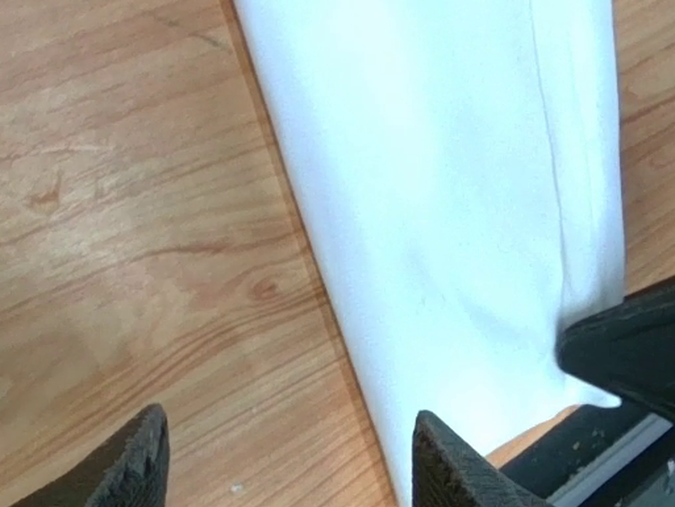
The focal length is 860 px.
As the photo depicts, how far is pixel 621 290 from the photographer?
0.23 m

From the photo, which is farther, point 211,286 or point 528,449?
point 528,449

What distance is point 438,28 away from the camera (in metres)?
0.18

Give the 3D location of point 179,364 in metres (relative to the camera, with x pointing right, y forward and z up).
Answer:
(-0.031, 0.163, -0.021)

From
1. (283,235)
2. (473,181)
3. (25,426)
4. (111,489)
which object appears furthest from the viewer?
(473,181)

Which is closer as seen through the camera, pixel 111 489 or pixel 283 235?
pixel 111 489

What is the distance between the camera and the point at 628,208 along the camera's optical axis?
0.24m

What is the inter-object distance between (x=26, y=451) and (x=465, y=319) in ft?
0.33

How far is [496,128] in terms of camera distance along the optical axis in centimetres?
19.7

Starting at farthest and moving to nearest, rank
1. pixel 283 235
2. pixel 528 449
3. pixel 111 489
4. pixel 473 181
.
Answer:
pixel 528 449
pixel 473 181
pixel 283 235
pixel 111 489

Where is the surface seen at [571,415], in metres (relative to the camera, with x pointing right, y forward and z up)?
(0.064, 0.236, -0.045)

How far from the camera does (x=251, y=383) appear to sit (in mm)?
173

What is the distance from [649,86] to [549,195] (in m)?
0.05

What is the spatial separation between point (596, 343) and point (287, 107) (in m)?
0.10

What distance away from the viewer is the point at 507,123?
0.651 feet

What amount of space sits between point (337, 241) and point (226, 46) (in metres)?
0.04

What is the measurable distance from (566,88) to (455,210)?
0.136 ft

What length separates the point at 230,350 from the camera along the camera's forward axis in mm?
170

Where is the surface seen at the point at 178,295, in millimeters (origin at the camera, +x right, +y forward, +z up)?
(-30, 161, -8)

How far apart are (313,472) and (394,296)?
1.66 inches

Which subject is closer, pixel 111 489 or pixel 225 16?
pixel 111 489

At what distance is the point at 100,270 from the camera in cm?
15.2

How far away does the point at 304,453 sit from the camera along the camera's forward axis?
183 millimetres
